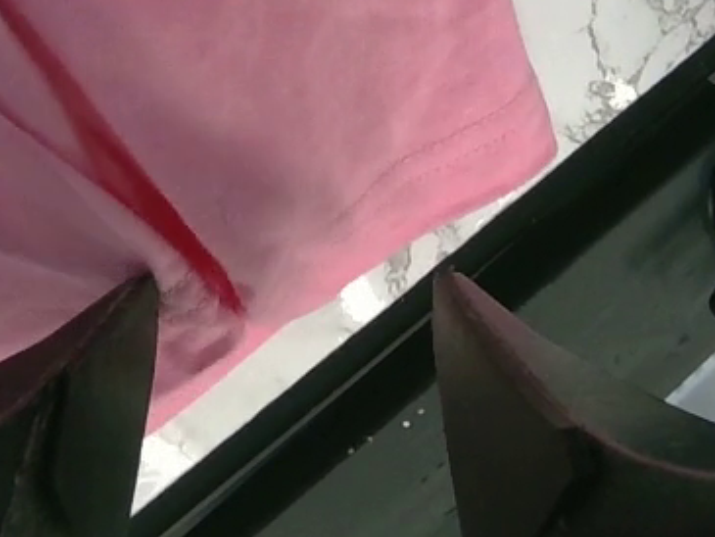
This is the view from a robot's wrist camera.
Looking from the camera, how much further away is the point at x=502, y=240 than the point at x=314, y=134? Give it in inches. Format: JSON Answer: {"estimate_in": 3.0}
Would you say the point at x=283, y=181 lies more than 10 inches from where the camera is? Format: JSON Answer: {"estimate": false}
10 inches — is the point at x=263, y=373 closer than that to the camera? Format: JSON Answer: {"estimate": true}
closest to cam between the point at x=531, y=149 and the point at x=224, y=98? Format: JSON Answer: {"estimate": "point at x=224, y=98"}
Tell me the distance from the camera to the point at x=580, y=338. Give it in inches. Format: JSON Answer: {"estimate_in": 10.5}
